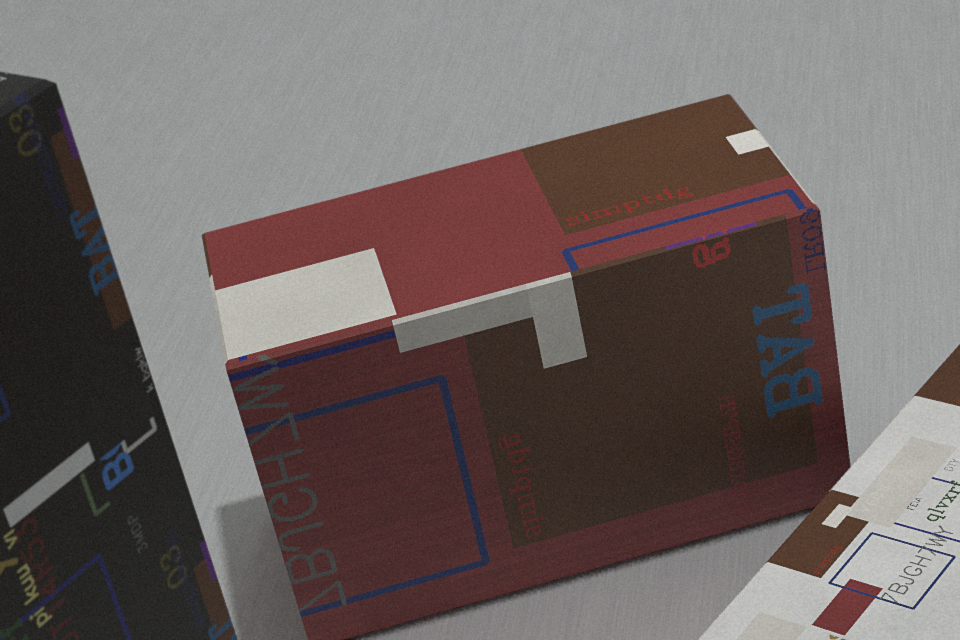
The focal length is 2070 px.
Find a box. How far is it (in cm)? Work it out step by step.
Position in the image: (532, 364)
Edge pixels: (248, 443), (828, 289)
Apparent size = √((828 − 248)² + (443 − 289)²) = 600 px
Real size ≈ 12.5 cm
Depth = focal length × real size ÷ apparent size = 2070 × 12.5 ÷ 600 = 43.1 cm
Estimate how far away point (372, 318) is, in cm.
42.0
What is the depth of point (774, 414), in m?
0.447
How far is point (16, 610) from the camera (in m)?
0.243
